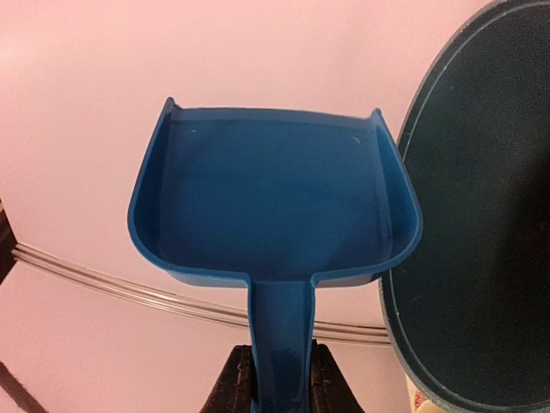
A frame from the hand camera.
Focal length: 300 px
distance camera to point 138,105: 0.36 m.
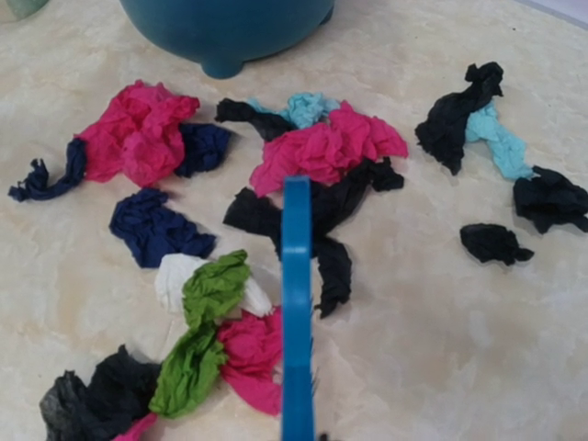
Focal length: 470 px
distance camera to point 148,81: 0.40 m.
